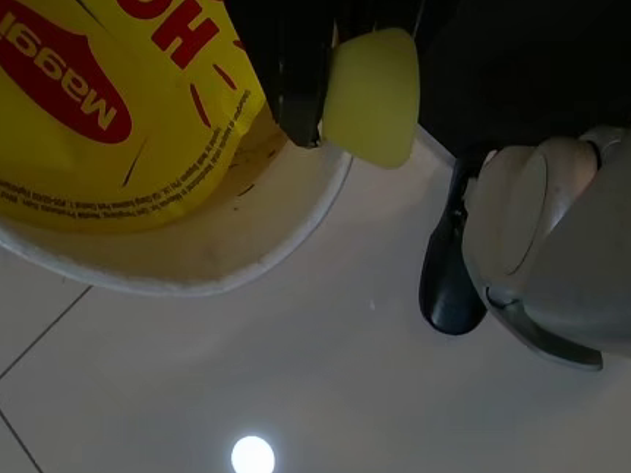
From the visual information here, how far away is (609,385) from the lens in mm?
581

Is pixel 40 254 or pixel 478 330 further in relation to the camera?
pixel 478 330

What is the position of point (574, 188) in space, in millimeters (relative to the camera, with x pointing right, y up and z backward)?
(117, 22, -271)

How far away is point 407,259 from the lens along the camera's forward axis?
2.029 ft

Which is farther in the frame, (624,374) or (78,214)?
(624,374)

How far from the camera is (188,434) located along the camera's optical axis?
62.7 cm

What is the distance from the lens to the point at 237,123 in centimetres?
13.2

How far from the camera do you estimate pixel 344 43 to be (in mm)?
75

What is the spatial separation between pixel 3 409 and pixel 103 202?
0.65 metres

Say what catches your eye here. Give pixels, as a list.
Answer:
- yellow Maggi cup (49, 75)

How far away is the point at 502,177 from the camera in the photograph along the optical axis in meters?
0.34

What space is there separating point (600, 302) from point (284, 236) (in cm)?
14.9

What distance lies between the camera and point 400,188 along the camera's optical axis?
0.63 metres

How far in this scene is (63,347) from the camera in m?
0.66

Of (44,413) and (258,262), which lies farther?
(44,413)

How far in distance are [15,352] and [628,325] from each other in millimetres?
651

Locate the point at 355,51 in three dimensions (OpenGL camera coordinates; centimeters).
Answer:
(0.5, 2.4, -7.5)

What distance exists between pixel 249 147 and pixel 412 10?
0.07 meters
